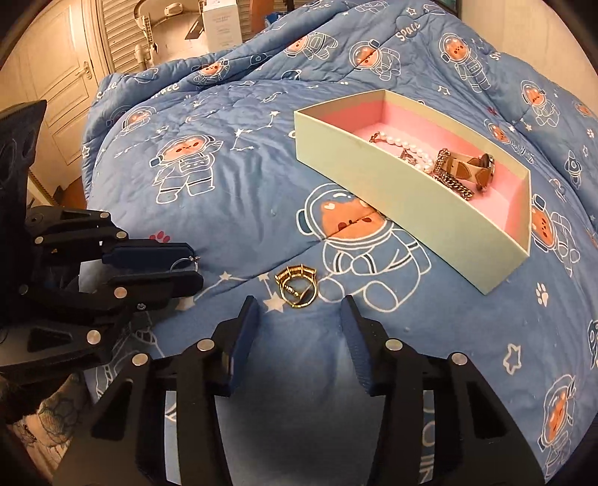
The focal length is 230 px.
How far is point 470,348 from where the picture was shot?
0.092 metres

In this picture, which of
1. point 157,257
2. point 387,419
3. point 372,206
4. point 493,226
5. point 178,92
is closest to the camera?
point 387,419

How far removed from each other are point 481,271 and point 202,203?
7.93 inches

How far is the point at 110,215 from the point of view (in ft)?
0.386

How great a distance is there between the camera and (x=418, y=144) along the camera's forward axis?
0.223m

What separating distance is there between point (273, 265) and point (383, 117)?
0.785 feet

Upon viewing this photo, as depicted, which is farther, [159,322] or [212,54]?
[212,54]

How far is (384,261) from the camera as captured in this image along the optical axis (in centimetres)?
13.5

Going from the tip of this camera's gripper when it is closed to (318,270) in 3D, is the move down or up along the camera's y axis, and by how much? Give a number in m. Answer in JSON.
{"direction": "up", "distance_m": 0.019}

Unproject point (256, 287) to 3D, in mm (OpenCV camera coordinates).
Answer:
(-24, 26, 126)

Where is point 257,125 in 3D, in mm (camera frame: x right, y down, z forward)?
(-49, -140, 250)

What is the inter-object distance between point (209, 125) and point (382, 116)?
22.7 cm

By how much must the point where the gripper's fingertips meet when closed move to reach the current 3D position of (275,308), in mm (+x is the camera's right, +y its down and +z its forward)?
(-13, -1, -10)

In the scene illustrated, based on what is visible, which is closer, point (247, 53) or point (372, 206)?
point (372, 206)

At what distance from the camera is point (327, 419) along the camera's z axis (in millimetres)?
80

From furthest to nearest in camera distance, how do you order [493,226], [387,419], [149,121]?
[149,121] > [493,226] > [387,419]

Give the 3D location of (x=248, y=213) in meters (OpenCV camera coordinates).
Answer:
(-0.035, -0.019, 0.159)

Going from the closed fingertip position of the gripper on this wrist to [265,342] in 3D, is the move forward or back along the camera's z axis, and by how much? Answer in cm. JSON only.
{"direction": "back", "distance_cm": 2.3}

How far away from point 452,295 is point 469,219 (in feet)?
0.155

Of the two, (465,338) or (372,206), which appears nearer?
(465,338)

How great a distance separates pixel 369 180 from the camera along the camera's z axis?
15.2 cm

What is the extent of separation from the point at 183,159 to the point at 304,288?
18.4cm

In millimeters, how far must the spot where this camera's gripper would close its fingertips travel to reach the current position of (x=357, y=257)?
45

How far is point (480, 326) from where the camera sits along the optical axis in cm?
10.0

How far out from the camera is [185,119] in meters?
0.290

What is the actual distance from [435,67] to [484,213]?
0.360m

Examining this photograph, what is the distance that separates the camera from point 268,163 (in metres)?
0.196
